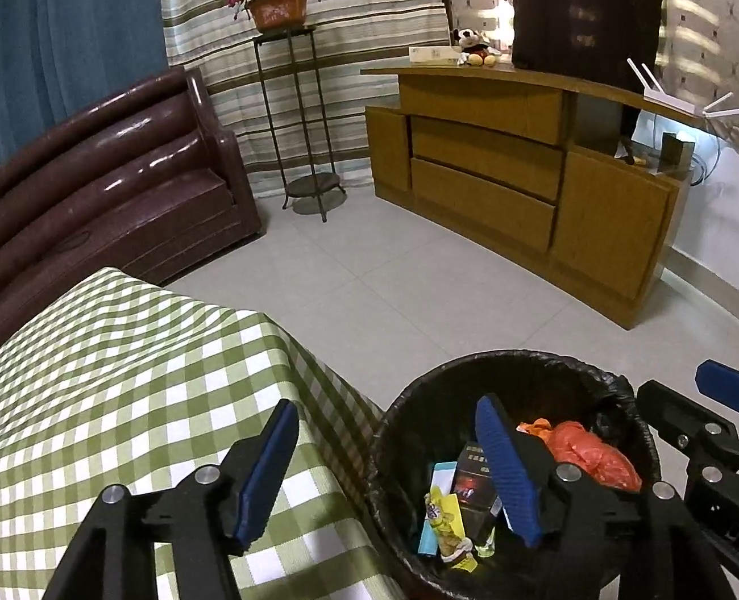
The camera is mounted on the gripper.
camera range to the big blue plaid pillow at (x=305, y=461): not in view
table pixel: (x=115, y=391)
pale tiled floor position in the image: (x=336, y=288)
point (x=170, y=344) depth estimate: 24.2 cm
real distance point (x=190, y=387) to point (x=252, y=103): 195.7 cm
